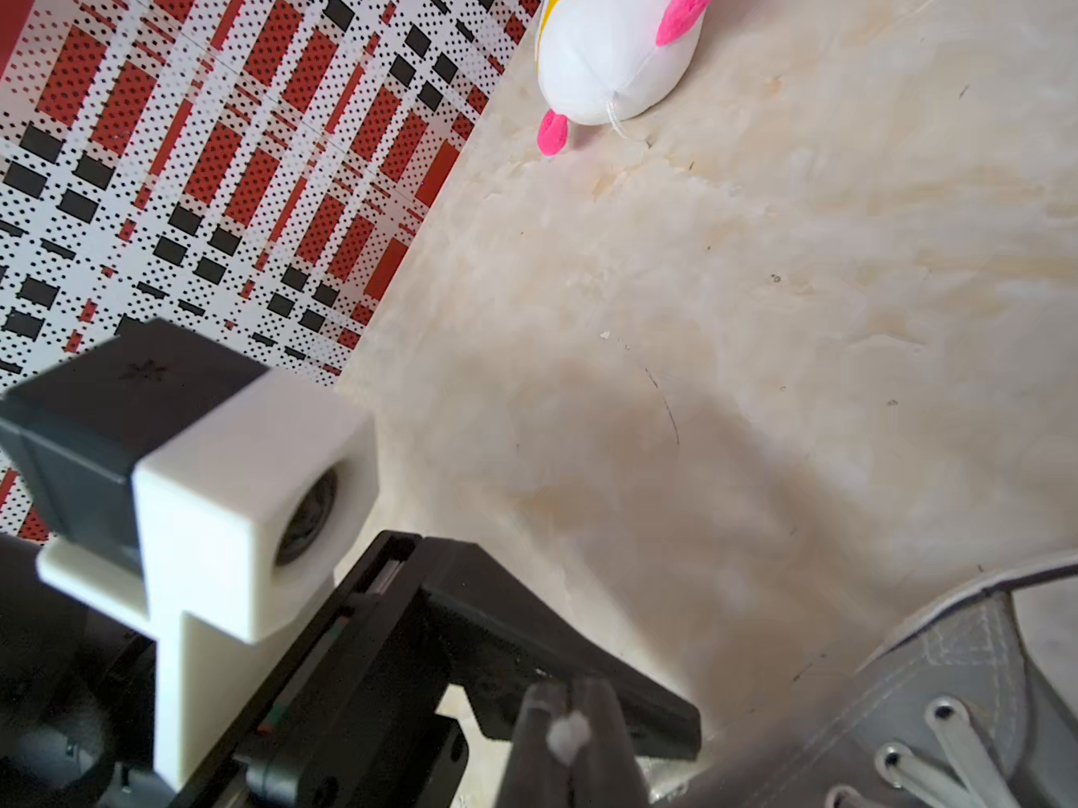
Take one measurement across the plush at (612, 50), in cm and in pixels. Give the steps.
Physical size ≈ 9.3 cm
Opposite edges: (536, 50), (693, 50)
Apparent size = 693 - 536 = 157 px
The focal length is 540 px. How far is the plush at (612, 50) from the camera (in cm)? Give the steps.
Distance = focal length · physical size / apparent size = 540 · 9.3 / 157 = 32.0 cm
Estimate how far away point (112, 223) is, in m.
0.471
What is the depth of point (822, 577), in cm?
19.6
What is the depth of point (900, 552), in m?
0.182
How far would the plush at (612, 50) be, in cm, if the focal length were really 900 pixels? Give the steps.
Distance = focal length · physical size / apparent size = 900 · 9.3 / 157 = 53.3 cm
